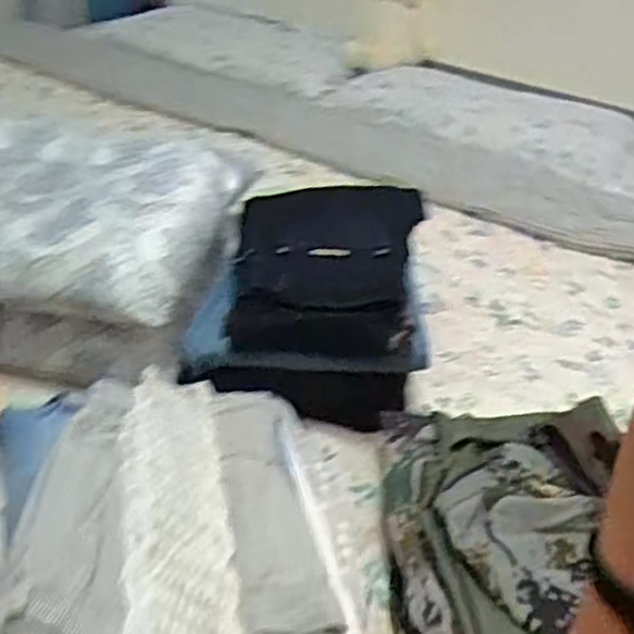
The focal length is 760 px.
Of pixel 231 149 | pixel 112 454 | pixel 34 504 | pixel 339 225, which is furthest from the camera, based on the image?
pixel 231 149

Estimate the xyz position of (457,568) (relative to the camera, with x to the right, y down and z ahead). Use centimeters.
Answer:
(11.8, 21.0, 64.7)

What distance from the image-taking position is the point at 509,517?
28.43 inches

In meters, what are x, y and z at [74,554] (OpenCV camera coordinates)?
(-0.181, 0.177, 0.577)

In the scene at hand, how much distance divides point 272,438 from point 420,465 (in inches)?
6.26

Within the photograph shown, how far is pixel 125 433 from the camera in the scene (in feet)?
2.31

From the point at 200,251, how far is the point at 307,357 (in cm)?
18.4

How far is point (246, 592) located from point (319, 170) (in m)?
0.99

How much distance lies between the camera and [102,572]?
572 mm

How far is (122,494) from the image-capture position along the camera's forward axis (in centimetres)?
64.7

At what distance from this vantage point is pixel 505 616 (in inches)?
24.84

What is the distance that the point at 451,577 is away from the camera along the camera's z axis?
645mm

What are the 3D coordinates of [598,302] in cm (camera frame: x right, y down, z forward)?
(43.8, -2.2, 117.7)

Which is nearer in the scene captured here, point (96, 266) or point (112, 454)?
point (112, 454)

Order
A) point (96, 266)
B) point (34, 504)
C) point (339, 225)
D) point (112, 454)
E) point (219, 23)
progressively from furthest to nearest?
1. point (219, 23)
2. point (339, 225)
3. point (96, 266)
4. point (112, 454)
5. point (34, 504)

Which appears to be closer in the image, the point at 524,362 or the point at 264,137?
the point at 524,362

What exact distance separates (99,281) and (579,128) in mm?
1121

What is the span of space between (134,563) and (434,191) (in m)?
1.08

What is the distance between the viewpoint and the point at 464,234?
4.252 ft

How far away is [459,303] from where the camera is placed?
3.739 ft

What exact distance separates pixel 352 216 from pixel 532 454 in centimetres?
37.1

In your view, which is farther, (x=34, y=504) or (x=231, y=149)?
(x=231, y=149)

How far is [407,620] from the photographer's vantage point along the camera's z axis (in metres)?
0.66
